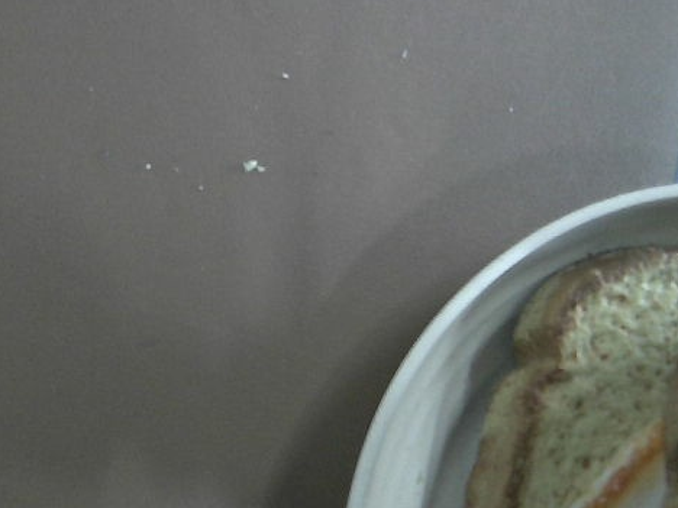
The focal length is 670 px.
(1) what is distance of point (429, 502) to the camera
Round it. Reply in plain English.
Solution: It's roughly 0.17 meters from the lens.
(2) What depth does the camera see point (620, 356) at? Round it. Reply in plain English.
Solution: Point (620, 356) sits about 0.16 meters away.
(3) Depth of point (294, 487) from the viewer? Round it. Reply in plain English.
Solution: The depth is 0.17 meters.
(4) Distance of point (113, 317) from the lens? Round it. Reply in plain English.
Solution: It's roughly 0.16 meters from the lens.
(5) Estimate the true distance between point (416, 459) and point (294, 487). Round it. Reply in plain English.
Solution: It comes to 0.03 meters.
